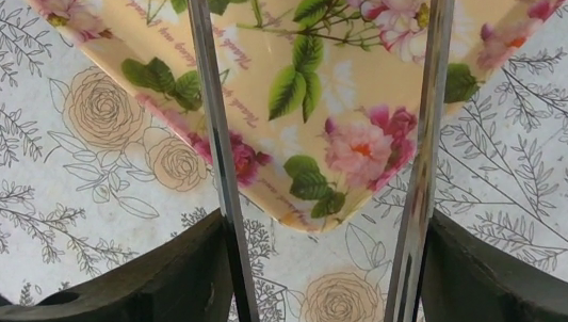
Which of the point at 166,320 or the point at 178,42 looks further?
the point at 178,42

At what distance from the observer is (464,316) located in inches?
3.52

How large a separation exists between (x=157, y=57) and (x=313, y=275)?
0.125 meters

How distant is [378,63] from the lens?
0.649ft

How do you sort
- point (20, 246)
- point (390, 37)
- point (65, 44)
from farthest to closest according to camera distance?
point (20, 246), point (65, 44), point (390, 37)

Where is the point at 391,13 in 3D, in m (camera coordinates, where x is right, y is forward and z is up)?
(0.046, 0.193, 0.063)

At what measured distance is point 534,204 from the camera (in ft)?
0.675

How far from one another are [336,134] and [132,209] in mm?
105

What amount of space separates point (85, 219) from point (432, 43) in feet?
0.599

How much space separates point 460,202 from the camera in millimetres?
210

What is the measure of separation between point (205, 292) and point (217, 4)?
134 millimetres

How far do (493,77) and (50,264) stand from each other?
0.231 meters

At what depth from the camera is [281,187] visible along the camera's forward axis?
21.4 centimetres

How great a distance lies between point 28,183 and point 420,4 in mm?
201

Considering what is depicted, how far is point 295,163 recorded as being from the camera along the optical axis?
0.212 metres

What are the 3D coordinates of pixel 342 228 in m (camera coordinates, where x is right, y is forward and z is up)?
(0.028, 0.219, -0.032)

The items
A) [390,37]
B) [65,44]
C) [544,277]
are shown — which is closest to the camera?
[544,277]

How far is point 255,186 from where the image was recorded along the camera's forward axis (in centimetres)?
20.6

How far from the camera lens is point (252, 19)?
7.88 inches

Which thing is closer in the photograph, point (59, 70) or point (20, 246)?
point (59, 70)

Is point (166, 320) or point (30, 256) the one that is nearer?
point (166, 320)

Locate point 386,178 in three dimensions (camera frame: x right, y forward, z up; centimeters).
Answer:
(4.4, 19.3, -0.7)

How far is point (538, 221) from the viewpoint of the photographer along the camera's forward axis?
0.207m
